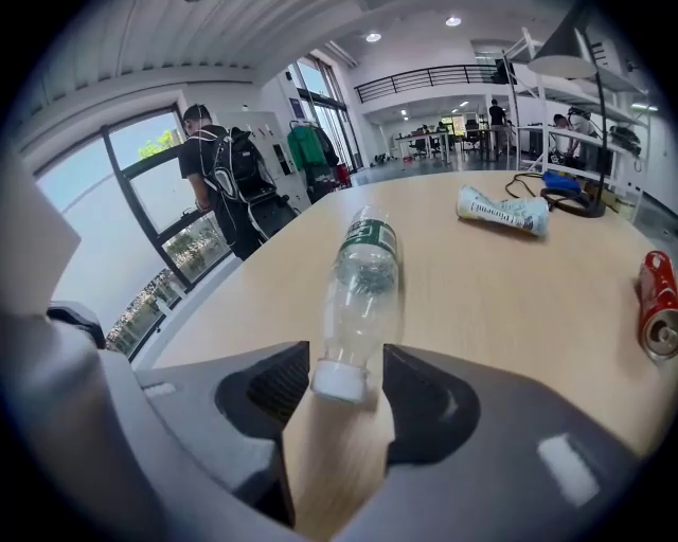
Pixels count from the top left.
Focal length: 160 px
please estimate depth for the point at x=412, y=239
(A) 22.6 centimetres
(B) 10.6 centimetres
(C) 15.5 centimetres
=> A
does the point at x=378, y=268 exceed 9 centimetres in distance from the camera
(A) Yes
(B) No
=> A
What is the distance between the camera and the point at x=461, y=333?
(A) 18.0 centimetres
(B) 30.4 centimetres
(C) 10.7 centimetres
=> C
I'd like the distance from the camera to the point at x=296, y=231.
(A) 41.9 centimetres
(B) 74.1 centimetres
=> A
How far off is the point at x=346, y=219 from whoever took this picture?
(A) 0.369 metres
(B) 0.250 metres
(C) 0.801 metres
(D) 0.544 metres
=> A
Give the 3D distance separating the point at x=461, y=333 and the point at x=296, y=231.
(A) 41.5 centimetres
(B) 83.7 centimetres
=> A
